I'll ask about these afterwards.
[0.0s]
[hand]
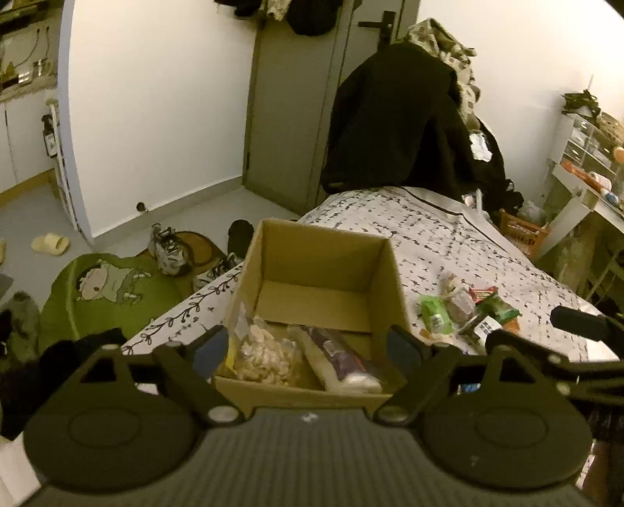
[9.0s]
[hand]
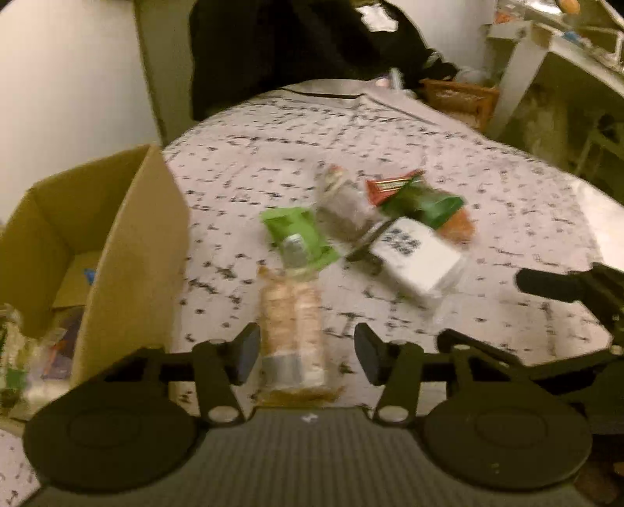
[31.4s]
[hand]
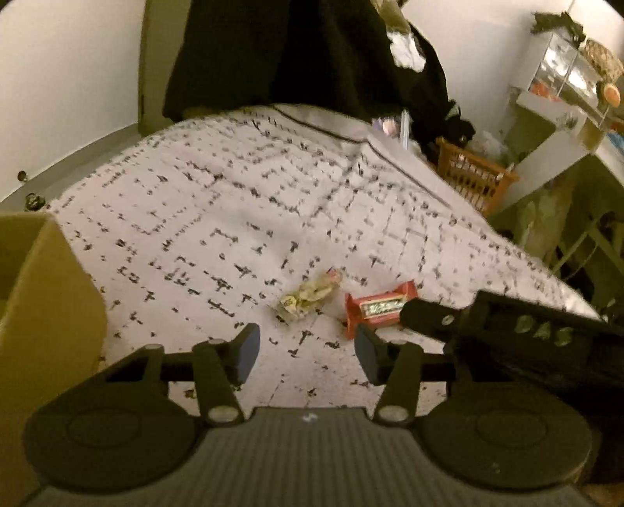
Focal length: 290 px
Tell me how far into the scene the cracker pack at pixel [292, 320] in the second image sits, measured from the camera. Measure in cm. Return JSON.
{"value_cm": 17.0}
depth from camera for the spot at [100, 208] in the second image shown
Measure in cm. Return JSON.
{"value_cm": 20.6}
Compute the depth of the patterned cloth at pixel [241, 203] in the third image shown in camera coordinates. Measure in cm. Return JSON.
{"value_cm": 25.7}
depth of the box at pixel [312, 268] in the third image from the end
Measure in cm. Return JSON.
{"value_cm": 37.2}
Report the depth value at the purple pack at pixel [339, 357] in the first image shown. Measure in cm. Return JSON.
{"value_cm": 24.0}
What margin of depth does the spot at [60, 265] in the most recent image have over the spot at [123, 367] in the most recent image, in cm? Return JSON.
{"value_cm": 2.6}
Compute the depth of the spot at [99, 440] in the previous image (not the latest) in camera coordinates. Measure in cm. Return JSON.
{"value_cm": 4.1}
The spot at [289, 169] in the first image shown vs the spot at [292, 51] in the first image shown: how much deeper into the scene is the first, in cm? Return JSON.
{"value_cm": 32.5}
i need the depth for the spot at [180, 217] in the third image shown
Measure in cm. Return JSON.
{"value_cm": 23.5}
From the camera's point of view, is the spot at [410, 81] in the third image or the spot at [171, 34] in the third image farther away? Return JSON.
{"value": "spot at [171, 34] in the third image"}
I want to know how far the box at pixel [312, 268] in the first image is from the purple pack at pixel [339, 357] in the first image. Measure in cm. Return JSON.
{"value_cm": 15.2}
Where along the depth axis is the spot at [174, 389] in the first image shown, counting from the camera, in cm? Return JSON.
{"value_cm": 7.0}
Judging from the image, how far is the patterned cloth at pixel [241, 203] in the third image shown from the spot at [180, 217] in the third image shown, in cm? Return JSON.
{"value_cm": 5.7}
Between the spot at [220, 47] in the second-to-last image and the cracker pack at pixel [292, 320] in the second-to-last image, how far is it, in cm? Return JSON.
{"value_cm": 48.1}
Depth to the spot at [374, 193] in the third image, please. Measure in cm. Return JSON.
{"value_cm": 31.6}
